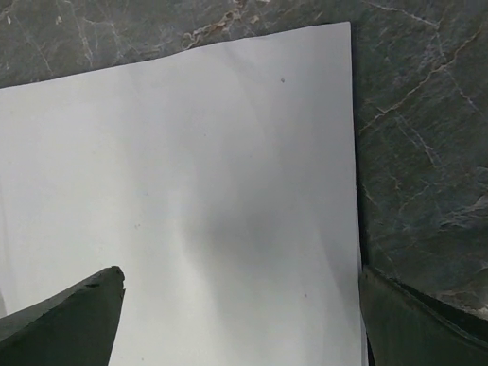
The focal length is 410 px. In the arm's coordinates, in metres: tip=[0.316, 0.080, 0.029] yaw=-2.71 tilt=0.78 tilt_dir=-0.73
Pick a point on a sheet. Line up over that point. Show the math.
Sheet: pixel (165, 167)
Spot straight below the gripper: (260, 260)
Offset right in the picture ~ -0.043 m
Offset up in the picture ~ 0.038 m
Picture right, in the arm's axes = (cos(yaw), sin(yaw)) = (cos(-2.71), sin(-2.71)) = (-0.908, -0.418)
Picture up, in the arm's axes = (-sin(yaw), cos(yaw)) = (0.418, -0.908)
Move = offset right * picture right + offset up * picture up = -0.043 * (-0.908, -0.418) + 0.038 * (0.418, -0.908) = (0.055, -0.017) m
Goal = tip + move = (0.316, 0.080) + (0.055, -0.017) = (0.371, 0.063) m
Distance to move = sqrt(0.055**2 + (-0.017)**2) = 0.058 m
Lined up to begin with (within 0.02 m)? 0.058 >= 0.02, so no
